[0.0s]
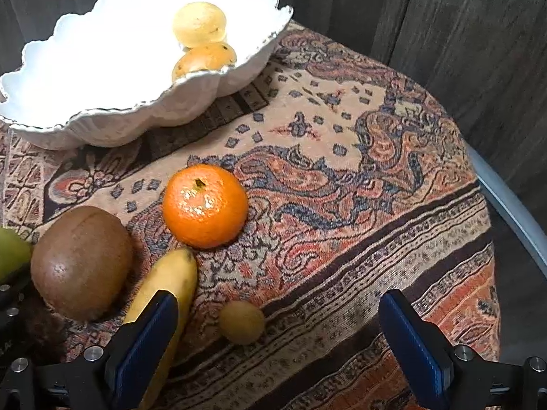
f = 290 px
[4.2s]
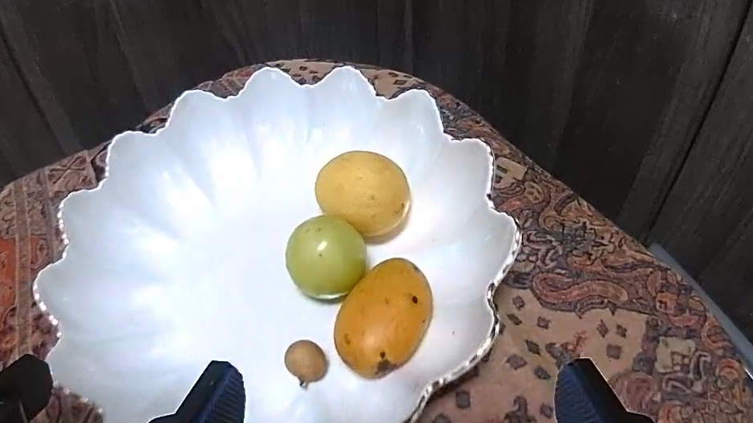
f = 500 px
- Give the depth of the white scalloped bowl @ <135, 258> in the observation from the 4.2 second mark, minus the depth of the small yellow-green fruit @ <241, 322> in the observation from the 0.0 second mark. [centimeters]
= 17.5
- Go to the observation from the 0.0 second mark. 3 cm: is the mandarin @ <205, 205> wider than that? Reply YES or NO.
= YES
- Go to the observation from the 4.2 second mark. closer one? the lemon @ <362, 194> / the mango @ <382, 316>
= mango
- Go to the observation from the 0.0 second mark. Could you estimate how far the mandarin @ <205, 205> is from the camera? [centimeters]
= 14.2
